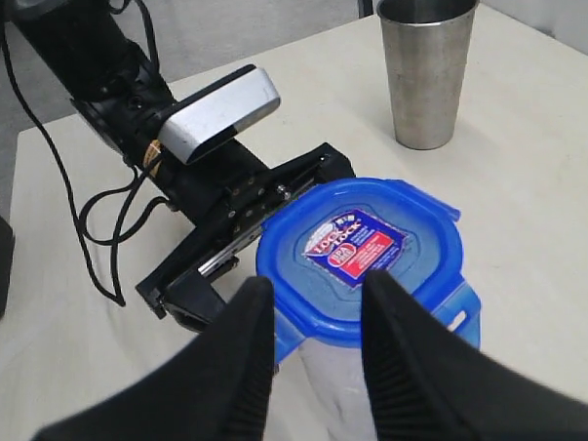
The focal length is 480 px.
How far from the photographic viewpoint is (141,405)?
0.207 feet

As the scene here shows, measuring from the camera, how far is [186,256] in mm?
263

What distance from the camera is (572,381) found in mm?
330

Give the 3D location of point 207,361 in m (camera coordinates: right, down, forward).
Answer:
(-0.014, 0.022, 0.077)

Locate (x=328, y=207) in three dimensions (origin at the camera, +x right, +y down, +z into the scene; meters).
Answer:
(0.017, -0.007, 0.240)

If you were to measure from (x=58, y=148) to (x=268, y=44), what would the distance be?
6.432 feet

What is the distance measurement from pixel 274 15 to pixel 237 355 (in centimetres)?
283.4

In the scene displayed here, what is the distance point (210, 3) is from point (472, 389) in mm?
3205

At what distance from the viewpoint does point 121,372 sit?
1.279 feet

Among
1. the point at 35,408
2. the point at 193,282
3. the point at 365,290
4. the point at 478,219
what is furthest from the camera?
the point at 478,219

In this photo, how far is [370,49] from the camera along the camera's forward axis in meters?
0.701

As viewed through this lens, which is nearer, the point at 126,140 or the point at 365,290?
the point at 365,290

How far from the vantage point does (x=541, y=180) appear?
0.465 metres

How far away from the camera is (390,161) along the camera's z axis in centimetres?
51.7

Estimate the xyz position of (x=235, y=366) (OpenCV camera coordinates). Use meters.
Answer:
(-0.009, 0.022, 0.076)

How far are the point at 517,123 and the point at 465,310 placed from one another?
1.320ft

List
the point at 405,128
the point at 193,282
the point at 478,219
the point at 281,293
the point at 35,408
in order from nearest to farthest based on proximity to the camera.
the point at 281,293 < the point at 193,282 < the point at 35,408 < the point at 478,219 < the point at 405,128

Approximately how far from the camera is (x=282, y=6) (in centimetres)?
272.8

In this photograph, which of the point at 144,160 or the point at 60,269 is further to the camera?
the point at 60,269

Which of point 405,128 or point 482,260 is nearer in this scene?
point 482,260

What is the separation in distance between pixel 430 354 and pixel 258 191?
19.4 centimetres

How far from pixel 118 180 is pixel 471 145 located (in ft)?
1.315

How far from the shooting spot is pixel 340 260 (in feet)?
0.710
